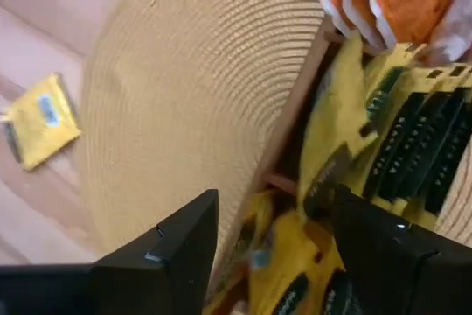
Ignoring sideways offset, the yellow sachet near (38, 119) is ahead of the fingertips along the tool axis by fifteen centimetres.
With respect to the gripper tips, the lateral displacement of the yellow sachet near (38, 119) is twenty centimetres to the left.
